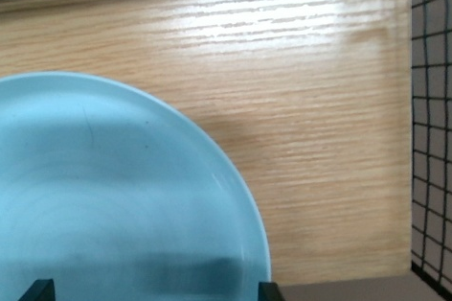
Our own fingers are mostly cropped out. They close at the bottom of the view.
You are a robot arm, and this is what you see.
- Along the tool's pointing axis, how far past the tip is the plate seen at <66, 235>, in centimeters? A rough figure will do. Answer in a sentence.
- Depth-wise, along the approach, the plate seen at <66, 235> lies in front of the fingers by 2 centimeters.
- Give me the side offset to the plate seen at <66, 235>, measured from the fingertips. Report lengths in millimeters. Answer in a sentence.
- Measured left/right from the fingertips, the plate seen at <66, 235> sits 47 millimeters left.
